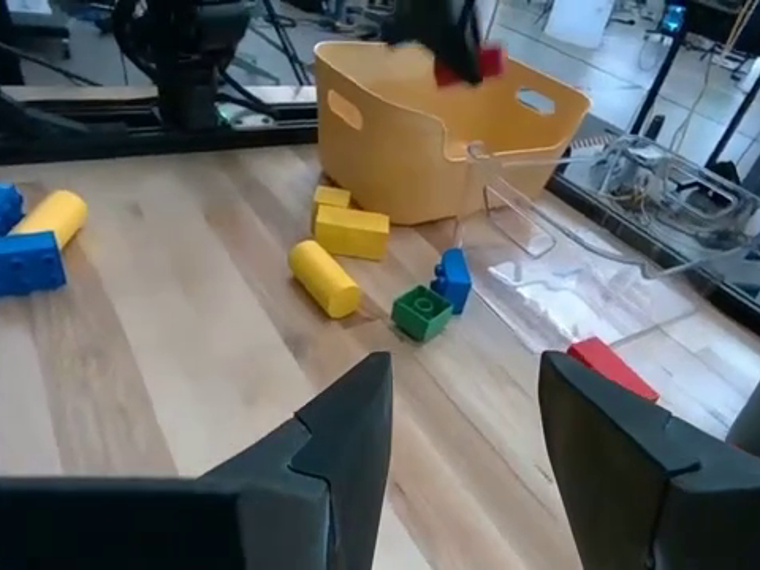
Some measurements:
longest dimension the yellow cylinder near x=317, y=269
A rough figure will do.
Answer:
3 inches
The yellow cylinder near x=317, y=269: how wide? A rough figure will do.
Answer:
1 inch
